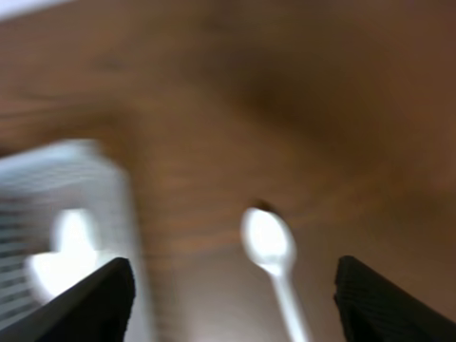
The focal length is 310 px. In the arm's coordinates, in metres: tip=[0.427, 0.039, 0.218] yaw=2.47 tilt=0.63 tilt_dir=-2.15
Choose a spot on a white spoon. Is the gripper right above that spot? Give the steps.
White spoon: pixel (268, 241)
Going straight down, the gripper lands at: (245, 246)
Gap right in the picture ≈ 0.023 m
Gap up in the picture ≈ 0.004 m
Picture right, in the arm's axes = (cos(yaw), sin(yaw)) = (cos(2.47), sin(2.47)) = (-0.783, 0.622)
Picture up, in the arm's axes = (-sin(yaw), cos(yaw)) = (-0.622, -0.783)
Move = gap right × picture right + gap up × picture up = 0.023 × (-0.783, 0.622) + 0.004 × (-0.622, -0.783) = (-0.020, 0.011) m
Goal = tip + move = (0.427, 0.039) + (-0.020, 0.011) = (0.407, 0.050) m
Distance to move = √((-0.020)² + 0.011²) = 0.023 m
Lined up (within 0.02 m)? 0.023 ≥ 0.02, so no
